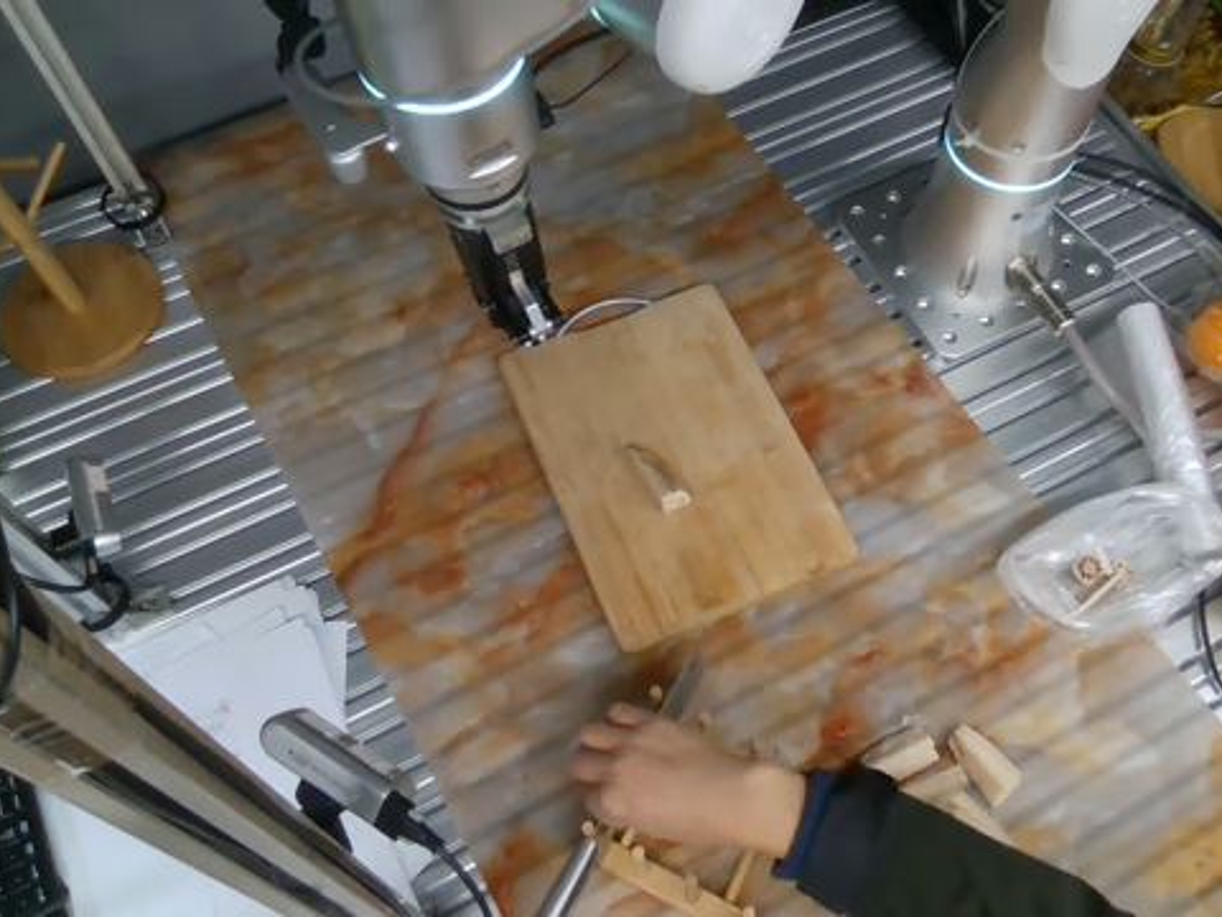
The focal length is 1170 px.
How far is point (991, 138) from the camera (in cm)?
104.2
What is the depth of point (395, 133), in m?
0.71
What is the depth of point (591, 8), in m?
0.66
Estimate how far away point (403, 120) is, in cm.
69.7
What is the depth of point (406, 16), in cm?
61.8
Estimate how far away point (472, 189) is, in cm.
74.4
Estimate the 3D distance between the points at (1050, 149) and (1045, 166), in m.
0.02
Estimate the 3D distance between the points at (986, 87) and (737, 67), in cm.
43.8
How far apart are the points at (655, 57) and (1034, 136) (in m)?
0.49
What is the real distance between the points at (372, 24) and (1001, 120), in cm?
58.5
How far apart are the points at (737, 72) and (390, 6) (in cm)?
18.7
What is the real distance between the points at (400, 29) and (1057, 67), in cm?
55.5
